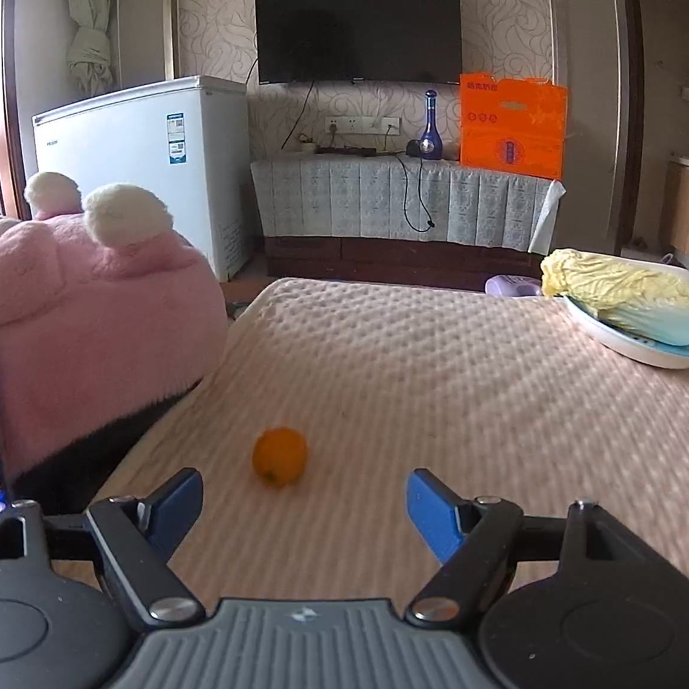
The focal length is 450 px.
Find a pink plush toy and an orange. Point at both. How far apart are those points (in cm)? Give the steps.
Pink plush toy: pixel (69, 309), depth ≈ 23.3 cm
Orange: pixel (279, 456), depth ≈ 23.7 cm
Difference across the image ≈ 14.9 cm
Depth difference = 23.7 - 23.3 = 0.4 cm
Straight-line distance = √(difference across the image² + depth difference²) = √(14.9² + 0.4²) = 14.9 cm
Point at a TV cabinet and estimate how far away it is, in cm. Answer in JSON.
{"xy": [402, 196], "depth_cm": 155.8}
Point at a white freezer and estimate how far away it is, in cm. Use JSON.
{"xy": [146, 154], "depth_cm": 144.0}
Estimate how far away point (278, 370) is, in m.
0.349
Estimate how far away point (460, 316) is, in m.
0.431
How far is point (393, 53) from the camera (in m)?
1.533
